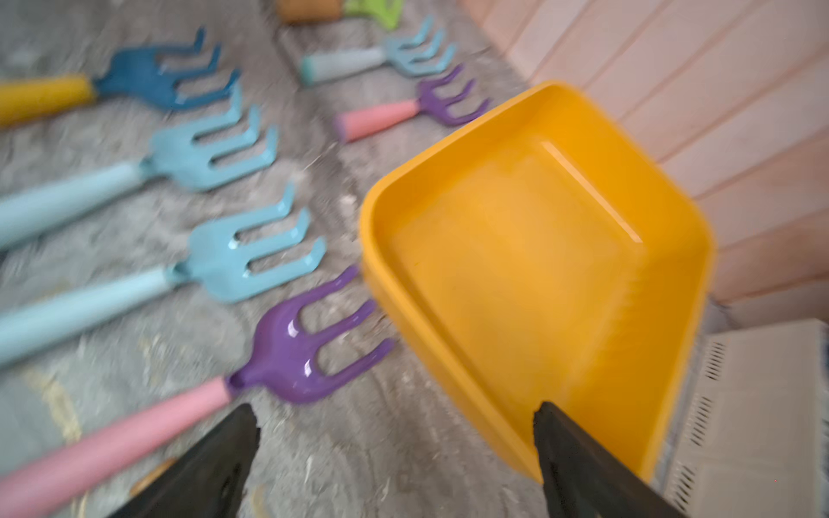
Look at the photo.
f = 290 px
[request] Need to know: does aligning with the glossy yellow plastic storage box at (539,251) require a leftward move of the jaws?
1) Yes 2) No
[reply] 2) No
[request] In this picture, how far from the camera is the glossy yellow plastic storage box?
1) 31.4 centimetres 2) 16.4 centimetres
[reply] 1) 31.4 centimetres
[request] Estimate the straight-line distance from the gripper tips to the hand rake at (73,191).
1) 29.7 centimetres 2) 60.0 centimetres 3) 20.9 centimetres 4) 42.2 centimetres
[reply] 1) 29.7 centimetres
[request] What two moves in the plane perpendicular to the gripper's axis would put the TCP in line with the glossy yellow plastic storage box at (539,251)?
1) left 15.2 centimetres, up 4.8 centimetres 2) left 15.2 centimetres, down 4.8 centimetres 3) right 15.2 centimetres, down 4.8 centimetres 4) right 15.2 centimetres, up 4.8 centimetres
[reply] 3) right 15.2 centimetres, down 4.8 centimetres
